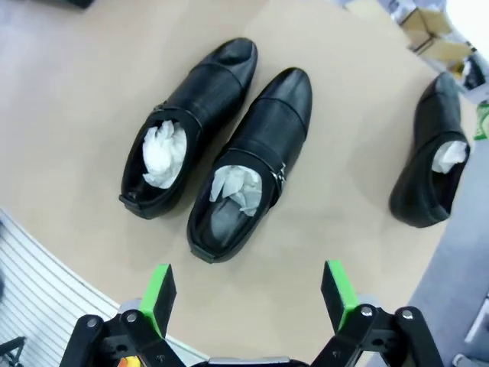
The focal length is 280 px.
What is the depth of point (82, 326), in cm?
7.8
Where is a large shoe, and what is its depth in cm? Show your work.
Pixel: (208, 99)
Opposite edges: (159, 104), (211, 140)
Apparent size = √((211 − 159)² + (140 − 104)²) = 63 px
Actual size ≈ 7.3 cm
Distance = focal length × actual size / apparent size = 280 × 7.3 / 63 = 32.4 cm
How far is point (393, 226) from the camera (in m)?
0.37
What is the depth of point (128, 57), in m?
0.38
